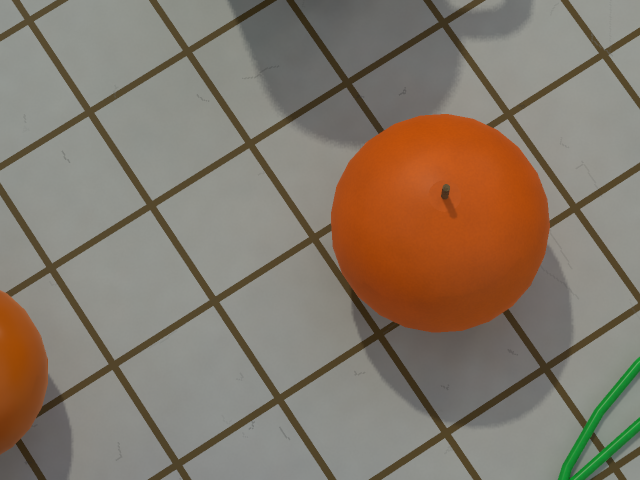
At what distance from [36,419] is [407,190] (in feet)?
0.531

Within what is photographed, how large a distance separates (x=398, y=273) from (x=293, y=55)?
0.121 meters

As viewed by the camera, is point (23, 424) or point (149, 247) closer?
point (23, 424)

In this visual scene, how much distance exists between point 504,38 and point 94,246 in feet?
0.562

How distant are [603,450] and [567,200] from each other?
9.4 cm

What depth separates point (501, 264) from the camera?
2.448 ft

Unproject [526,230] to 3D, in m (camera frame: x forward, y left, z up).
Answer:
(0.750, -0.070, 0.003)

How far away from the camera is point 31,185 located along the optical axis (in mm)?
816

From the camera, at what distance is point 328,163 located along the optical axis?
0.818 meters

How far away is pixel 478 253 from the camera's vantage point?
74.2 centimetres

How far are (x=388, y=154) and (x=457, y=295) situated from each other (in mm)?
53

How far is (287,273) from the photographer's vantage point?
807mm

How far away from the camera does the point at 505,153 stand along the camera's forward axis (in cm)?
75.6

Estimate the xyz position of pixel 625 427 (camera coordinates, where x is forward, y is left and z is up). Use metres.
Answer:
(0.792, -0.109, -0.067)

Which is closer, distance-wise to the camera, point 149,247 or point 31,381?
point 31,381

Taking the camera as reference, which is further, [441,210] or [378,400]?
[378,400]

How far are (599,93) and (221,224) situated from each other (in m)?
0.149

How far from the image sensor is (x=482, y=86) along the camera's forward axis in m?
0.825

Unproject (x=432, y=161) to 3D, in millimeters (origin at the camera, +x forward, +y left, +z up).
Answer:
(746, -38, 26)

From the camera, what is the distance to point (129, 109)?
82.3 cm

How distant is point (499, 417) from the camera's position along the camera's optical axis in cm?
79.4
